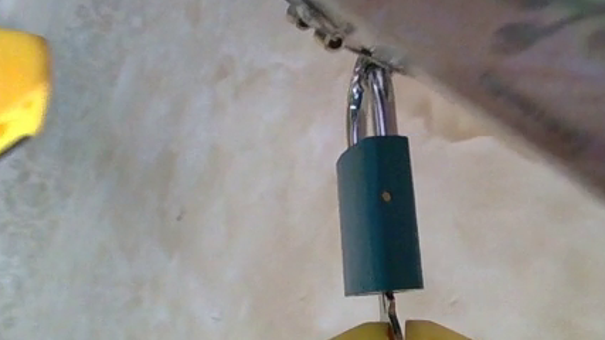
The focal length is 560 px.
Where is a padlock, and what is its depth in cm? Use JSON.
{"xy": [379, 224], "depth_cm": 8.7}
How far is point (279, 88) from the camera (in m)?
0.22
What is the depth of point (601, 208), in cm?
12.1
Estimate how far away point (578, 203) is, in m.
0.12
